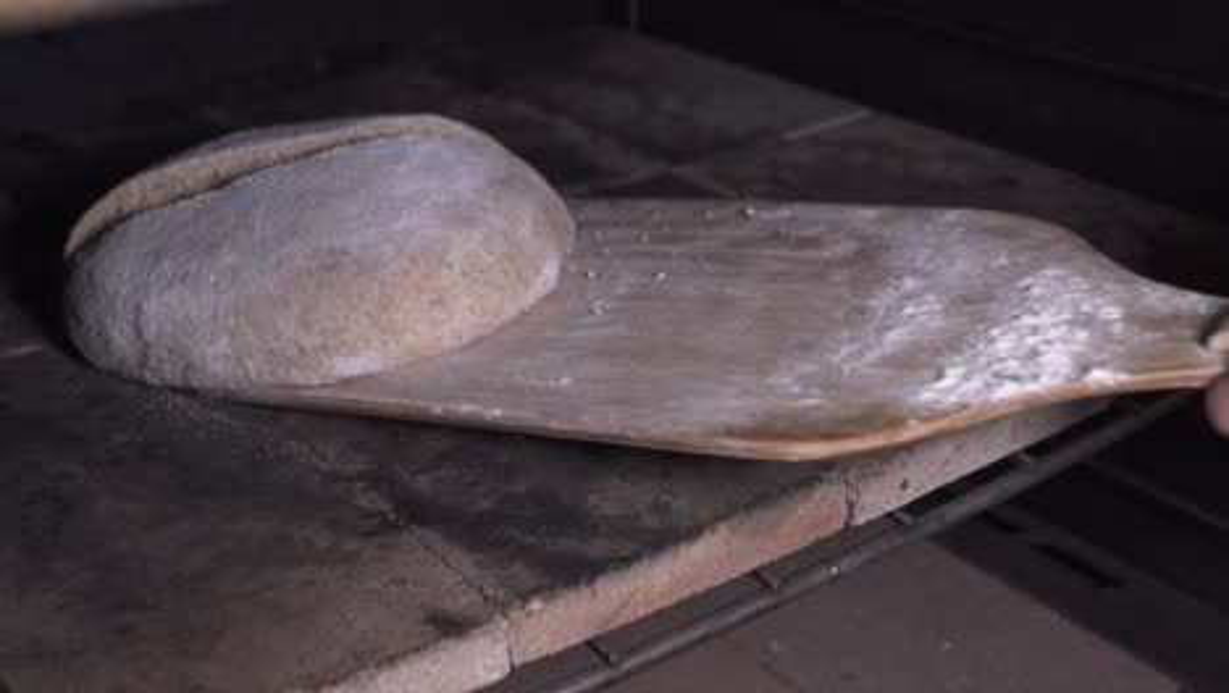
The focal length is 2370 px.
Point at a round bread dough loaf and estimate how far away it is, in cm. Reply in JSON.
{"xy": [313, 253], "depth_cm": 105.5}
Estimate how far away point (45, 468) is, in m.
1.04
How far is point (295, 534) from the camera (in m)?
0.98
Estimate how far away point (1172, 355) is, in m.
1.00
